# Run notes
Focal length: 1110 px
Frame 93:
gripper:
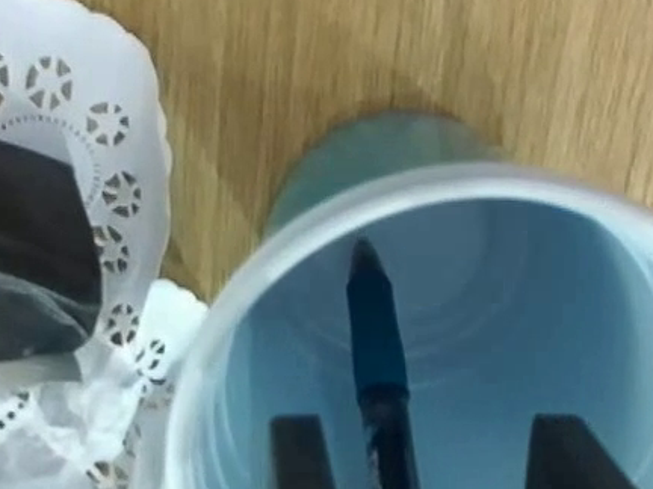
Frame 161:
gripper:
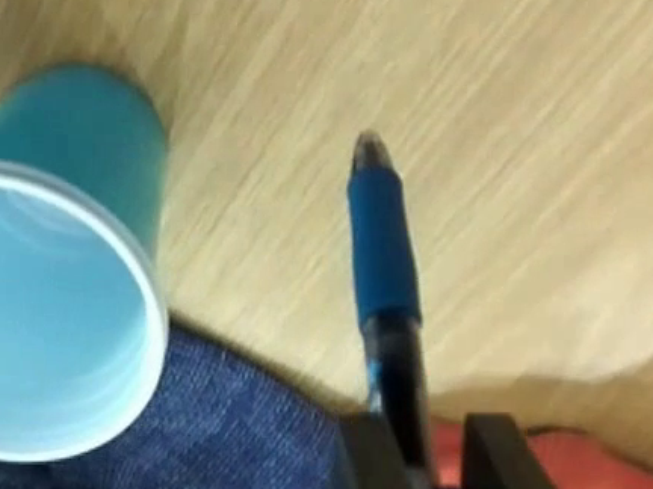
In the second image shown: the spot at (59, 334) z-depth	36cm.
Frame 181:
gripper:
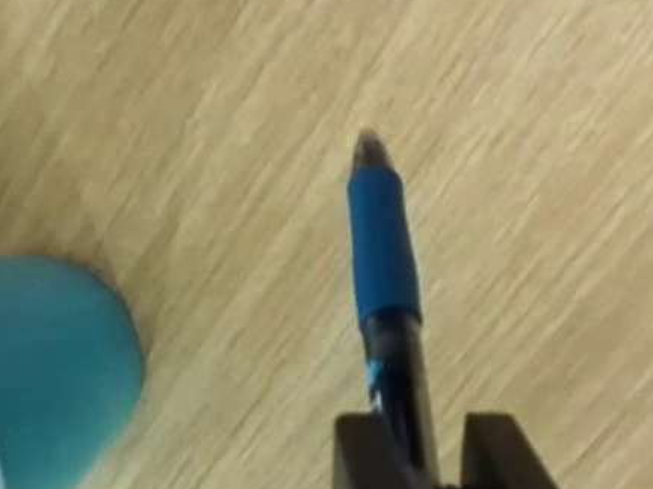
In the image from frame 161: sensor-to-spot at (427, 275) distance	44cm.
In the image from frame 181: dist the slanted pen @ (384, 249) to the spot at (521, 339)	11cm.
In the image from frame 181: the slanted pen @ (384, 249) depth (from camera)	20cm.
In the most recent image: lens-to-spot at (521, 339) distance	29cm.
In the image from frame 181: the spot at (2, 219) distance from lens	31cm.
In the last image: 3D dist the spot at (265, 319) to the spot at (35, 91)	9cm.
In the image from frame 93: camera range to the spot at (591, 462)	15cm.
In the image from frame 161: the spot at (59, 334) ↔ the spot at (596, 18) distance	21cm.
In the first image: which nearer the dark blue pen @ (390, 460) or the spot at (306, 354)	The dark blue pen @ (390, 460).
